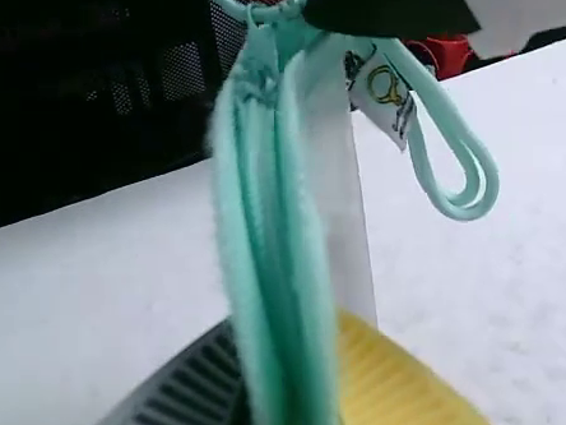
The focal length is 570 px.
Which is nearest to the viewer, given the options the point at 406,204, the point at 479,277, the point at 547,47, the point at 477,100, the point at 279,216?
the point at 279,216

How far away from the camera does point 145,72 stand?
0.59m

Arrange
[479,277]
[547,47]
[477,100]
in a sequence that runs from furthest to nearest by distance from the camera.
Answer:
[547,47] > [477,100] > [479,277]

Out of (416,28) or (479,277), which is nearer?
(416,28)

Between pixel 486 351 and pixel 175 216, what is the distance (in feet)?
0.85

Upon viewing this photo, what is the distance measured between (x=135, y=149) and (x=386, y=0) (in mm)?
557

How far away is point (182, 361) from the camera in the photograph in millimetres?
112

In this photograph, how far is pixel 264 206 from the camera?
4.57 inches

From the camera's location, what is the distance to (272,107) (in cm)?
12.8

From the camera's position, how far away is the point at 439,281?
37.2 cm

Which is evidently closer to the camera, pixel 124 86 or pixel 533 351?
pixel 533 351

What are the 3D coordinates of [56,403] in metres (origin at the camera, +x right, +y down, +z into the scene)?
(-0.124, 0.105, 0.333)

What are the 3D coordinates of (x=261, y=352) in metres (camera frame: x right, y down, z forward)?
(-0.004, 0.025, 0.104)

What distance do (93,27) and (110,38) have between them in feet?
0.08

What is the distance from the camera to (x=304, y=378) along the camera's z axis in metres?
0.10

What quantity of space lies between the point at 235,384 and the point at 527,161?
43.5 cm

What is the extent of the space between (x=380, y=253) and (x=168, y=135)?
0.34 meters

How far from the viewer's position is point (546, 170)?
1.509ft

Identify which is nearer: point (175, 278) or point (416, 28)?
point (416, 28)

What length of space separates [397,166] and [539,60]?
28.5cm

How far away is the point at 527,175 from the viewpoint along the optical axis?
1.502 ft

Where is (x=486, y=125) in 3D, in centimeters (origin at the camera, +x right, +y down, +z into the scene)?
(19.3, -8.2, 53.2)

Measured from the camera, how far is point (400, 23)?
124 millimetres
